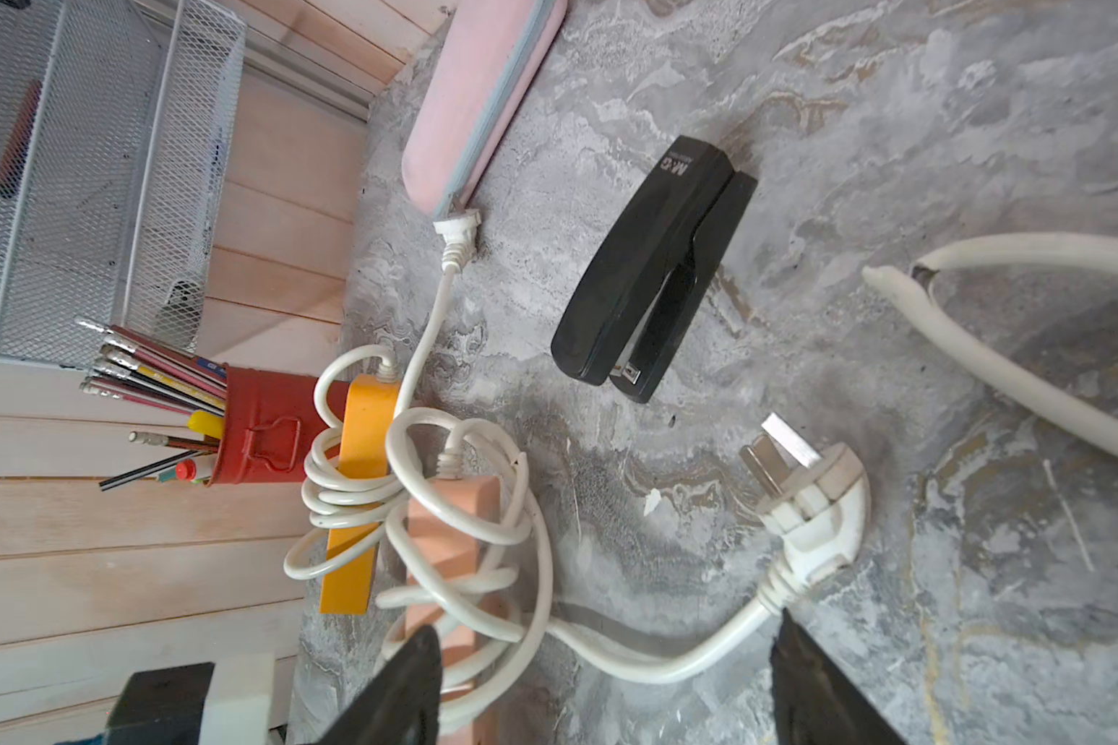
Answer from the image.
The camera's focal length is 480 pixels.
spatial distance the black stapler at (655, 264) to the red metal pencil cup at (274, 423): 0.359 m
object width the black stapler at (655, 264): 0.046 m
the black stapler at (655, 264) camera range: 0.187 m
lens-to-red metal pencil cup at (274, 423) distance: 0.389 m
